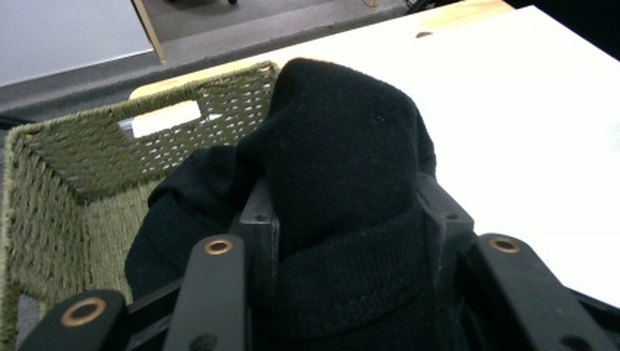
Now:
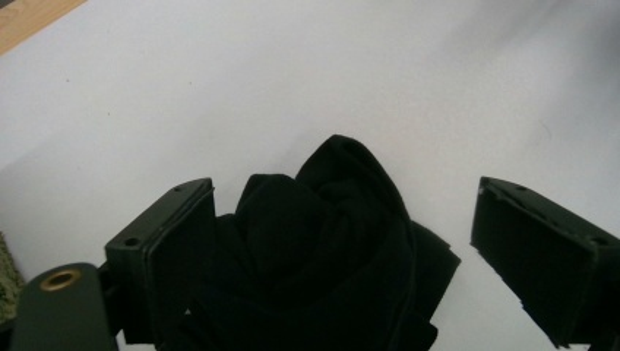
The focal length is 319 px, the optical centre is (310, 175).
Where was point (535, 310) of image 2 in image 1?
on the gripper
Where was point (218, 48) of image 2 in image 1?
[421, 106]
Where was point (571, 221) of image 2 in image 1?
on the gripper
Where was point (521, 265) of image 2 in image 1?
on the gripper
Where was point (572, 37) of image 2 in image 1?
out of view
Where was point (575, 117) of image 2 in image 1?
out of view
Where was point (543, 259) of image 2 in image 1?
on the gripper
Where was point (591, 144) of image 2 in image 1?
out of view
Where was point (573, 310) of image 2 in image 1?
on the gripper
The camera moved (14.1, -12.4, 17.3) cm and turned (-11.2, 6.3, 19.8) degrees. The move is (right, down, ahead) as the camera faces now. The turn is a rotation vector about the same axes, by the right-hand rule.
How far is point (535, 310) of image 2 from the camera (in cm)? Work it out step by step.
Match in image 1: it moves with the camera, so can't triangulate
Depth by eye ≈ 7.5 cm
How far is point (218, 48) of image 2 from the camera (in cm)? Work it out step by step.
Match in image 1: (421, 106)
Lens distortion: small
With the camera's turn undone = (421, 106) rotated by (11.2, -6.3, -19.8) degrees = (348, 11)
Shift in x = 348 - 218 = 130 px
Pixels from centre = 348 - 310 = 38 px
Depth = (focal length × move right - pixels from centre × move ahead) / shift = (319 × 14.1 - 38 × 17.3) / 130 = (4497.9 - 657.4) / 130 = 3840.5 / 130 = 29.5 cm
